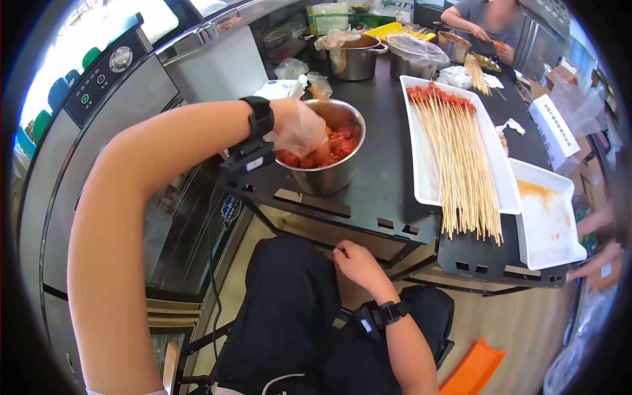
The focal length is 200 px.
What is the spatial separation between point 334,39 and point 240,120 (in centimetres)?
44.2

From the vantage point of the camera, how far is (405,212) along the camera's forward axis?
340mm

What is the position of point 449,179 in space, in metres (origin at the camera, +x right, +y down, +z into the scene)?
(0.240, -0.035, 0.322)

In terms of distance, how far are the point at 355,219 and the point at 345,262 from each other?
0.256 feet

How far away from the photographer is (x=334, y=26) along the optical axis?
1.668ft

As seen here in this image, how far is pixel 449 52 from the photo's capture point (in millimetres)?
545

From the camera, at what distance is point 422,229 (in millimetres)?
324

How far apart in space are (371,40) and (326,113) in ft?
1.24

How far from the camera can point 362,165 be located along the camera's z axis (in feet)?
1.32

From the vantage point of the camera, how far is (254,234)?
31.42 inches

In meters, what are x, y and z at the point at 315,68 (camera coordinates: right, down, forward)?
(-0.020, -0.500, 0.669)

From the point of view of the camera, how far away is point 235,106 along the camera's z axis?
178mm

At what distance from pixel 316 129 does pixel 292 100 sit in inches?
2.23

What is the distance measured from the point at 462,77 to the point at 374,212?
546 mm

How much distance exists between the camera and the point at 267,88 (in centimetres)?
47.2

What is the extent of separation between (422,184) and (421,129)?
14.6 cm

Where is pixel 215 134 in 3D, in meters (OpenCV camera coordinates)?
(-0.104, -0.062, 0.173)

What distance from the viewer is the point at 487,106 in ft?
1.48
